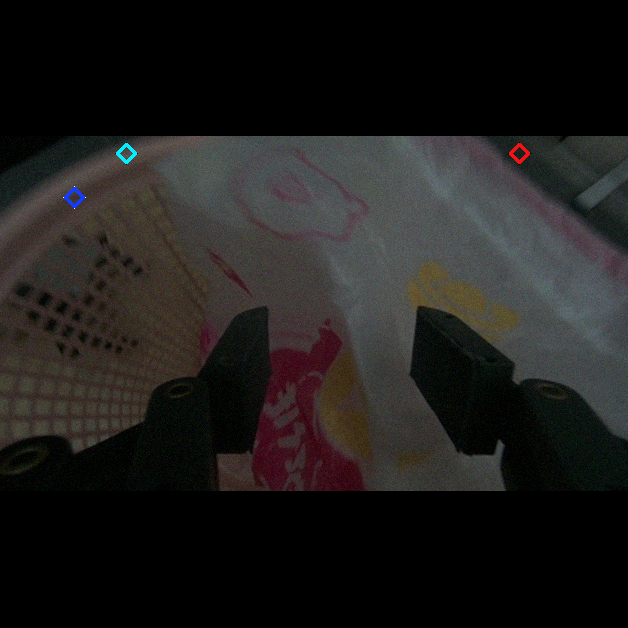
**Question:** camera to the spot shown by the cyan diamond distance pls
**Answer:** About 181 millimetres.

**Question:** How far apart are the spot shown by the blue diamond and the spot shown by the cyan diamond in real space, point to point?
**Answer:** About 38 millimetres.

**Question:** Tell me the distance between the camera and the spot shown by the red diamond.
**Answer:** About 1341 millimetres.

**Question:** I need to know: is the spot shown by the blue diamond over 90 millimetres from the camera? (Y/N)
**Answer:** Y.

